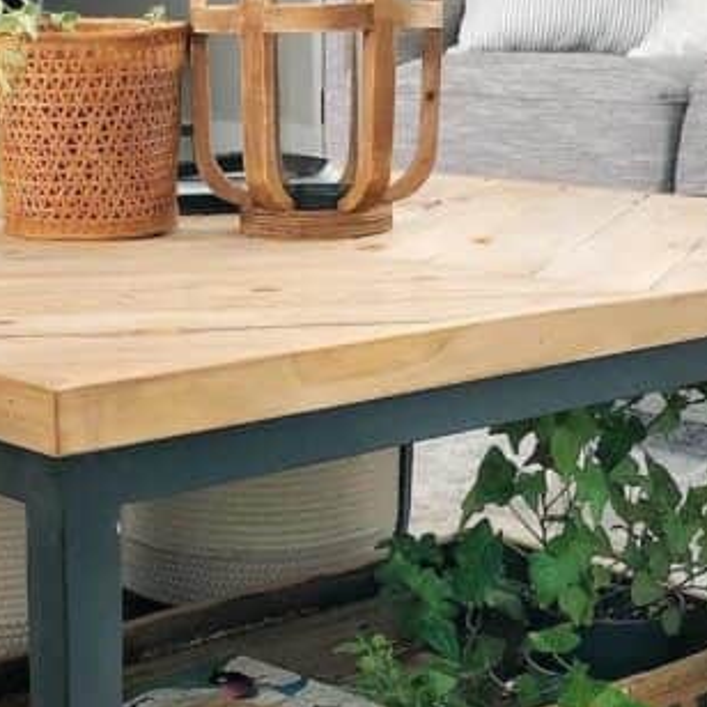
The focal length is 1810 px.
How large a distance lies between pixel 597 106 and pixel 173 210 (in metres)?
1.19

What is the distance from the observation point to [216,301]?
1.04m

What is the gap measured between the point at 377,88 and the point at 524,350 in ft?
1.06

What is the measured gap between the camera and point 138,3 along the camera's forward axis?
5438mm

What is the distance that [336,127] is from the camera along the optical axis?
1.55 meters

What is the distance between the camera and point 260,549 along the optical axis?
158 centimetres

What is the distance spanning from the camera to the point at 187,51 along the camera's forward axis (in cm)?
132

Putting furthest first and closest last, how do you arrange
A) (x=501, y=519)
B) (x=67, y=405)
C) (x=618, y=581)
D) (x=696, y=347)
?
(x=501, y=519) → (x=618, y=581) → (x=696, y=347) → (x=67, y=405)

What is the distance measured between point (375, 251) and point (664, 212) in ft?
1.07

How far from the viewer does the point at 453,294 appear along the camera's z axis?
42.3 inches

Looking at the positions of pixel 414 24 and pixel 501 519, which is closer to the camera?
pixel 414 24

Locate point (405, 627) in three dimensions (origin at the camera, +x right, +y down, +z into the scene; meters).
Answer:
(0.04, 0.21, 1.40)

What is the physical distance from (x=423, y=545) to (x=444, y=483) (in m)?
0.88

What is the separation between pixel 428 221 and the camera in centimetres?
141

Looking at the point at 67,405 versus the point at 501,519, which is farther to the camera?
the point at 501,519

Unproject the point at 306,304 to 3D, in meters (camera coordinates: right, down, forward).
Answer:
(-0.03, -0.03, 1.04)

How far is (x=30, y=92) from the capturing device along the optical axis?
1.25 m

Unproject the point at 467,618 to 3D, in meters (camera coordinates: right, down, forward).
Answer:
(0.09, 0.21, 1.43)

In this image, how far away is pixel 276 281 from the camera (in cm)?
111

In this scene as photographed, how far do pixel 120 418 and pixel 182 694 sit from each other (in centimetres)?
54

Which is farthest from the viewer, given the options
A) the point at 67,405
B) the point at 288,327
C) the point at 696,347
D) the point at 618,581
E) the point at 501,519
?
the point at 501,519

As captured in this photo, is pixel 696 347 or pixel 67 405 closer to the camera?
pixel 67 405

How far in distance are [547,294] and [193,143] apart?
1.16ft
